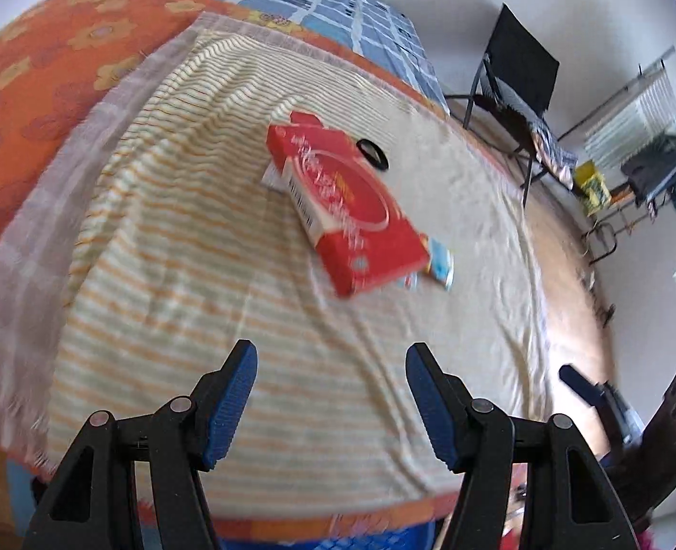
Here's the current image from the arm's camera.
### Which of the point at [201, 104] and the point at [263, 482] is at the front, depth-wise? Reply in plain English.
That would be the point at [263, 482].

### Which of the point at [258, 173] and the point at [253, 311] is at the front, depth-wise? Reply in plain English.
That would be the point at [253, 311].

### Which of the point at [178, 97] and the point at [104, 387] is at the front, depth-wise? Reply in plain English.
That would be the point at [104, 387].

